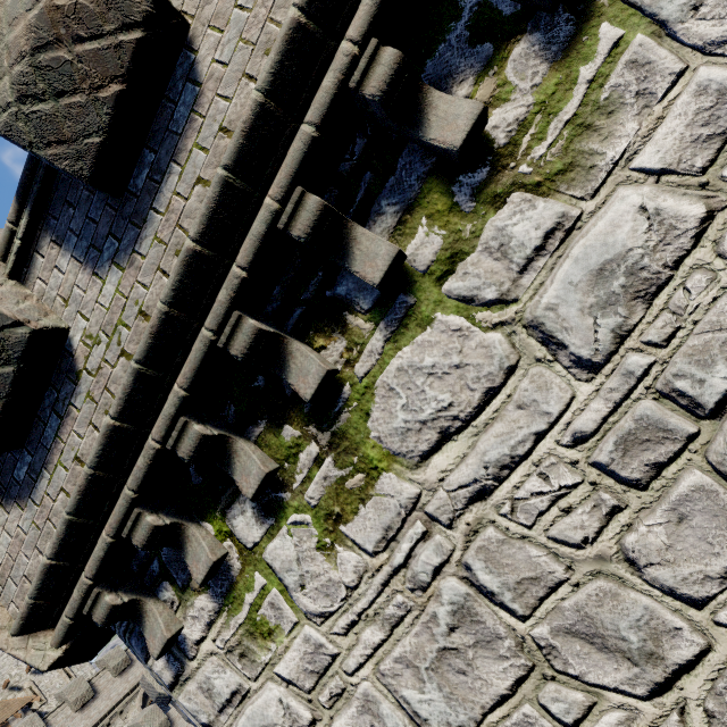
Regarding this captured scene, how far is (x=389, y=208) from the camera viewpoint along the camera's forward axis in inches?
105

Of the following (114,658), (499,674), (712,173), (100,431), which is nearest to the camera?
(712,173)

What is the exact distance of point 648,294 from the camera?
2186mm

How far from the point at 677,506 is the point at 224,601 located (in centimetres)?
363

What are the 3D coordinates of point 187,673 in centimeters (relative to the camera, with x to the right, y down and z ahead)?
(-170, 301, 353)

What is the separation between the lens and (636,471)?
225 cm

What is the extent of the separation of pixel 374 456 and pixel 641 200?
2395 mm

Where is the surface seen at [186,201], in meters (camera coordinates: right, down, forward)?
(-1.31, -1.20, 2.69)

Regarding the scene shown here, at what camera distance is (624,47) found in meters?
2.17

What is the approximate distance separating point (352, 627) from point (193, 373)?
7.87 ft

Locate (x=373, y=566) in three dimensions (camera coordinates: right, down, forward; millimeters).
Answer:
(76, 1588, 2848)

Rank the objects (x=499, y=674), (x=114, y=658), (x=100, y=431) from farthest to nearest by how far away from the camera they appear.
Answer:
(x=114, y=658), (x=100, y=431), (x=499, y=674)

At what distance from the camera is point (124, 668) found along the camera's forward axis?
29953mm

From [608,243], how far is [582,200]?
32cm

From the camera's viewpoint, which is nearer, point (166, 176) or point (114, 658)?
point (166, 176)

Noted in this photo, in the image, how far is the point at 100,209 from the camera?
298 cm

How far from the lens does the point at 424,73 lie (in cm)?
255

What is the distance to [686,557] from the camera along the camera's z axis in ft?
7.16

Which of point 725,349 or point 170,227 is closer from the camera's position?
point 725,349

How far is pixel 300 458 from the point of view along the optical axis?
301 centimetres

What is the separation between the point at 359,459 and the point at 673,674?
2334 millimetres

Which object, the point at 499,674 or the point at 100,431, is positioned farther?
the point at 100,431

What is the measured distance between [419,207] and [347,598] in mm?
3076
